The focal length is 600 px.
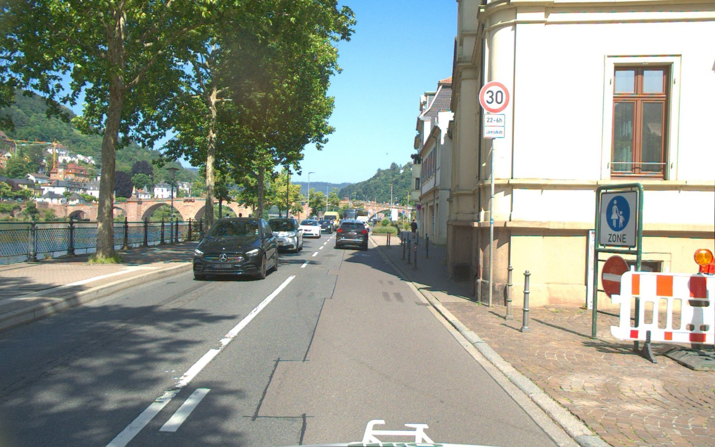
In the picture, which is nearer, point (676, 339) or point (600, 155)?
point (676, 339)

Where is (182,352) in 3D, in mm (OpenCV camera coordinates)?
(-2104, 1466, 6999)

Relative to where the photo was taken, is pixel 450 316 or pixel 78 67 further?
pixel 78 67

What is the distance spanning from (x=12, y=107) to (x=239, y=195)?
49.7 metres

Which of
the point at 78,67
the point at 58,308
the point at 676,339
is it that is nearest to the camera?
the point at 676,339

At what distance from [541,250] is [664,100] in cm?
363

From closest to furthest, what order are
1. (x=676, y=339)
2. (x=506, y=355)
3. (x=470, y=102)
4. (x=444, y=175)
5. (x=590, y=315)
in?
1. (x=506, y=355)
2. (x=676, y=339)
3. (x=590, y=315)
4. (x=470, y=102)
5. (x=444, y=175)

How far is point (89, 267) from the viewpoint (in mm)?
16937

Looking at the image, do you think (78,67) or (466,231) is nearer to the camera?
(78,67)

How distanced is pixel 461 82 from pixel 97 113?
62.5 feet

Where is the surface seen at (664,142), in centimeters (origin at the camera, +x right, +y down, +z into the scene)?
(584, -143, 1164)

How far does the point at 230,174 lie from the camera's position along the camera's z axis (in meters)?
56.8

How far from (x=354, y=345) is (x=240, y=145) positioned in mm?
29616

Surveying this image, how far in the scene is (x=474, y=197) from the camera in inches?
644

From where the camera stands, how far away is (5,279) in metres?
13.4

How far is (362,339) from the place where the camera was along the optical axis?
810 cm

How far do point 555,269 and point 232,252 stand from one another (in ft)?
25.7

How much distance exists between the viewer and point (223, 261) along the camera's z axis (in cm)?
1509

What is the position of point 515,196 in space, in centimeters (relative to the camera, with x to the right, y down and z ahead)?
(297, -44, 1173)

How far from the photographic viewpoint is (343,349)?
24.5 ft

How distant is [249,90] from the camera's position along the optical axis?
30045 millimetres

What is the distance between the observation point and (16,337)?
8.32 metres

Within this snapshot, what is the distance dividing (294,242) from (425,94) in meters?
38.9
